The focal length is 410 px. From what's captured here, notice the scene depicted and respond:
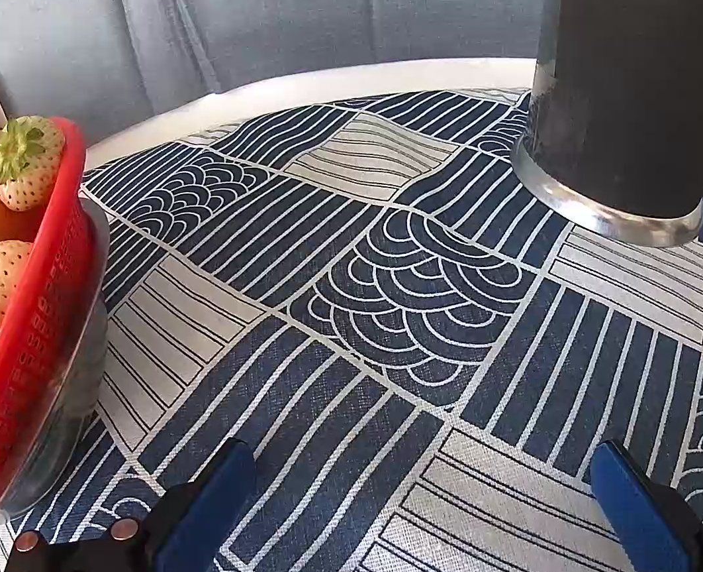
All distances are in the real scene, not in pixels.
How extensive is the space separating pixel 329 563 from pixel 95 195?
0.913ft

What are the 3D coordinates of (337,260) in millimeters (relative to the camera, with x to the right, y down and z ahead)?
(-6, -11, 167)

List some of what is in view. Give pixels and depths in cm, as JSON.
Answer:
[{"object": "tall black utensil holder", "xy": [640, 83], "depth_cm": 11.5}]

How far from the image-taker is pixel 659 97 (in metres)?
0.11

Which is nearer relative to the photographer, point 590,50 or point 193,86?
point 590,50

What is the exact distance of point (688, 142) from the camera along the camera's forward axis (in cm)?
12.0

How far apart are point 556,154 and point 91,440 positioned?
23.3 cm

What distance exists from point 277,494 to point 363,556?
0.102 feet

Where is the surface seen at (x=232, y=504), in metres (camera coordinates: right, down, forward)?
(-0.033, 0.055, 0.092)

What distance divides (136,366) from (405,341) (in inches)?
4.18

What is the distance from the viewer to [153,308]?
6.45 inches

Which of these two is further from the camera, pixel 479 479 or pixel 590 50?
pixel 590 50

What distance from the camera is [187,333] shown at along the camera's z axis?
152mm

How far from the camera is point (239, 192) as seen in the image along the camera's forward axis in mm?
213

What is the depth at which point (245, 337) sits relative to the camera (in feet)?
0.48

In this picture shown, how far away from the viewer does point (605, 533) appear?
81 millimetres

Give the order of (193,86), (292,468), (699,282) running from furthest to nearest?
1. (193,86)
2. (699,282)
3. (292,468)

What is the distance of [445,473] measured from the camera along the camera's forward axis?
0.340 ft
